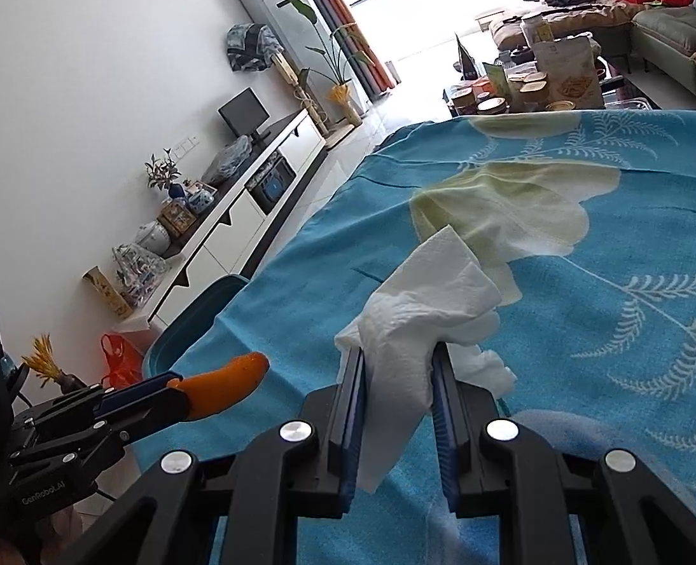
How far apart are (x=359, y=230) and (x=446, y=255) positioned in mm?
188

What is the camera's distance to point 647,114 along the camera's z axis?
215 millimetres

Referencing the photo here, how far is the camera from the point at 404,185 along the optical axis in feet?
1.118

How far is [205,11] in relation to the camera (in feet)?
7.867

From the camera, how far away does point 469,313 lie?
0.374 feet

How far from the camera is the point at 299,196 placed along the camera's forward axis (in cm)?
255.0

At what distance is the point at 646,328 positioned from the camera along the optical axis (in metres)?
0.138

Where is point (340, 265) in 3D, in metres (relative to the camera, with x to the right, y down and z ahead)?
(-0.006, -0.013, 0.301)

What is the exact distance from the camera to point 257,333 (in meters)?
0.295

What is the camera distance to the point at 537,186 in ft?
0.812

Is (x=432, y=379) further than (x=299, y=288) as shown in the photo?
No

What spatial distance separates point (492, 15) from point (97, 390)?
4.849m

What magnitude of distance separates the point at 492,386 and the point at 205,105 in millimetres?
2791

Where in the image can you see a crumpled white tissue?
[431,306]

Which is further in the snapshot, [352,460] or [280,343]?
[280,343]

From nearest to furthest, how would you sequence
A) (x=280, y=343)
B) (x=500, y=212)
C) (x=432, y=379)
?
(x=432, y=379)
(x=500, y=212)
(x=280, y=343)

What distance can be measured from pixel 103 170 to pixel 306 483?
2185 millimetres

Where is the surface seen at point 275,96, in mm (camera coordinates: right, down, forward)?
(-649, -1550, 2992)
